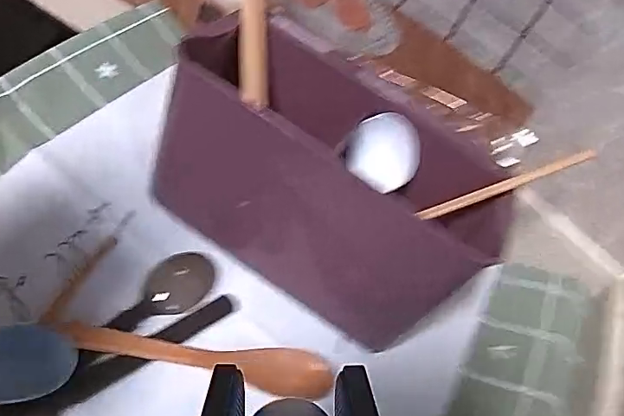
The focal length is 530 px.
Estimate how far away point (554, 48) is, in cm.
30.3
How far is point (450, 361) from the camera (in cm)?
32.7
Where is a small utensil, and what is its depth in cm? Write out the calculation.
Pixel: (380, 150)
Edges: (354, 128), (416, 172)
Size in pixels = √((416 − 354)² + (172 − 128)²) = 76 px
True size ≈ 4.2 cm
Depth = focal length × true size / size in pixels = 530 × 4.2 / 76 = 29.3 cm
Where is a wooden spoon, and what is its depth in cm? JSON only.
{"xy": [289, 372], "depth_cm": 27.3}
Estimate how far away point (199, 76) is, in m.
0.241
